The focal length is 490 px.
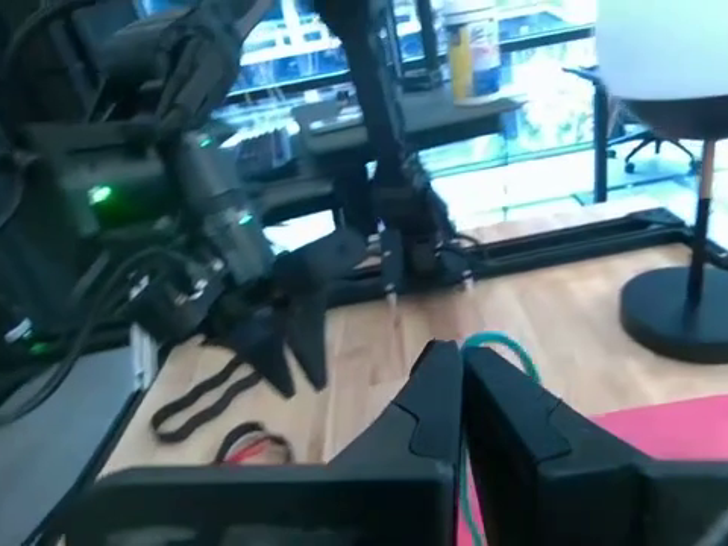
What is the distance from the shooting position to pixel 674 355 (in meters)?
0.46

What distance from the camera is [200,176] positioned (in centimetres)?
30.8

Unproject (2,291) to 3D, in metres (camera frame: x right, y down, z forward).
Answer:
(-0.519, 0.027, 0.768)

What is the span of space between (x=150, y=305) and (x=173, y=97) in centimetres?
12.7

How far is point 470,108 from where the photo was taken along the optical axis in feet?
3.42

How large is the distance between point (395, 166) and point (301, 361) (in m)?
0.31

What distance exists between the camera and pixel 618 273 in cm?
62.6

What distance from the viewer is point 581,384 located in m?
0.47

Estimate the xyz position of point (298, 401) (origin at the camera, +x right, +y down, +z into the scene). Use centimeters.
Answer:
(-6.9, 13.9, 54.4)

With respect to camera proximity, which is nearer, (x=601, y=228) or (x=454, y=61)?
(x=601, y=228)

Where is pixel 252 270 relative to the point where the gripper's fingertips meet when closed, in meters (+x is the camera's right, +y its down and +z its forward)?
(-0.091, -0.020, 0.211)

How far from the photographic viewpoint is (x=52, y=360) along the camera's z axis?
2.493 feet

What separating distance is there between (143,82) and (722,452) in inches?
19.19

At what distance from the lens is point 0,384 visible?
764mm

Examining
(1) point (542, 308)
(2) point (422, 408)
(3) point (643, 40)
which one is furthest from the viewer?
(1) point (542, 308)

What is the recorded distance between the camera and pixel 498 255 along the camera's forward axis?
71.3 cm

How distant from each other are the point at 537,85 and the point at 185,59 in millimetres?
3614

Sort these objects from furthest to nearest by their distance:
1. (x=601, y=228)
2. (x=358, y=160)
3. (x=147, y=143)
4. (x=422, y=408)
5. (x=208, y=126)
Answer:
1. (x=358, y=160)
2. (x=601, y=228)
3. (x=208, y=126)
4. (x=147, y=143)
5. (x=422, y=408)

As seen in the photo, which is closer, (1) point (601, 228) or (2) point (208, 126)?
(2) point (208, 126)

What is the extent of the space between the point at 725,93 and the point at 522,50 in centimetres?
345.0

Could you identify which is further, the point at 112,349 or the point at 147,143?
the point at 112,349

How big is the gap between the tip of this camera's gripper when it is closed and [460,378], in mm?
24

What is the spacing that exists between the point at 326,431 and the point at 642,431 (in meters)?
0.29

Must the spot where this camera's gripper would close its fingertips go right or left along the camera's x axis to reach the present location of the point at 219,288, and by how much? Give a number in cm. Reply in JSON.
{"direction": "left", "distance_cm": 10.8}

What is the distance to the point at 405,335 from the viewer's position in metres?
0.61

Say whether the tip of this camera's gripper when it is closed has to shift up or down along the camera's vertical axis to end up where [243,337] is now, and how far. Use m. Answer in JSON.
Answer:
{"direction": "down", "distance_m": 0.026}

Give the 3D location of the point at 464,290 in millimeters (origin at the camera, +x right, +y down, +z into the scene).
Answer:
(141, 24, 672)
